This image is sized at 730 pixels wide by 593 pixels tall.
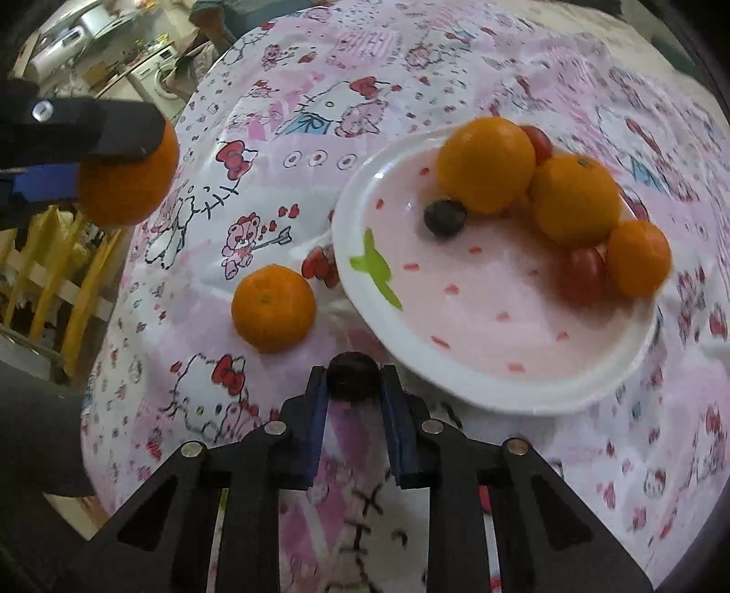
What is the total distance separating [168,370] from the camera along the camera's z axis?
144 millimetres

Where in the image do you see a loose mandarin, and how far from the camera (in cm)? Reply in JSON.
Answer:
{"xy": [272, 308], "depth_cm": 12.8}

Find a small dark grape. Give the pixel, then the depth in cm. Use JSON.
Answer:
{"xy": [353, 375], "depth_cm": 11.5}

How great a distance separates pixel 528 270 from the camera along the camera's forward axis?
5.41 inches

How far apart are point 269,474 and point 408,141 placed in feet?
0.66

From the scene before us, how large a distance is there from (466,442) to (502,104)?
267 millimetres

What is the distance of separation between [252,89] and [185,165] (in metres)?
0.13

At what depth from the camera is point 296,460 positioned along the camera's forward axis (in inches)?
2.73

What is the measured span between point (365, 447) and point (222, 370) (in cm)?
8.9

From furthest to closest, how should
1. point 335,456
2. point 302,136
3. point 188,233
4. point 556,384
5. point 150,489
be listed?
point 302,136, point 188,233, point 335,456, point 556,384, point 150,489

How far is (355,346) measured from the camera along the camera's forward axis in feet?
0.46

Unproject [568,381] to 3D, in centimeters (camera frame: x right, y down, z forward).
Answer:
(9.2, 3.3, 9.2)

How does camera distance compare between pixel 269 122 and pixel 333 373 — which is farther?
pixel 269 122

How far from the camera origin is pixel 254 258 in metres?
0.17

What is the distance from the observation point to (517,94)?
0.18 metres

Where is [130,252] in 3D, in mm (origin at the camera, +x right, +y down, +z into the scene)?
(-281, -65, 269)

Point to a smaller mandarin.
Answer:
(638, 258)

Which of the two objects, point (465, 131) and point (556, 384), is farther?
point (465, 131)

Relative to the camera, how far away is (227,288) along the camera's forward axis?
0.547ft

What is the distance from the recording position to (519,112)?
0.18m
